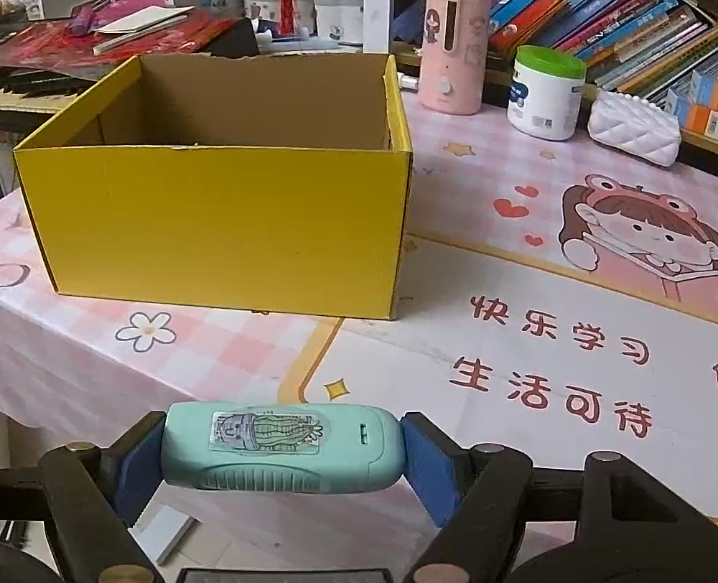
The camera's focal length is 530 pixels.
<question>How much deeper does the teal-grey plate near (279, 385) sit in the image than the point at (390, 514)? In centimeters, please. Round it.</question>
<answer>not in this picture</answer>
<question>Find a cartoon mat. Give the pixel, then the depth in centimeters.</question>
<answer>(625, 321), 37 cm</answer>
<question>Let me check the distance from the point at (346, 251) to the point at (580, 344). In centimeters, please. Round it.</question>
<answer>~17 cm</answer>
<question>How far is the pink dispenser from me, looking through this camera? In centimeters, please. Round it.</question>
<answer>~60 cm</answer>
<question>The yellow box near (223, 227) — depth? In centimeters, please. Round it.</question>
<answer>~30 cm</answer>
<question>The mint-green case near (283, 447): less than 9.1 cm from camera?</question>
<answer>no</answer>
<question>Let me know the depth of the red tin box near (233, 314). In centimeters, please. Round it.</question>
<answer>not in frame</answer>
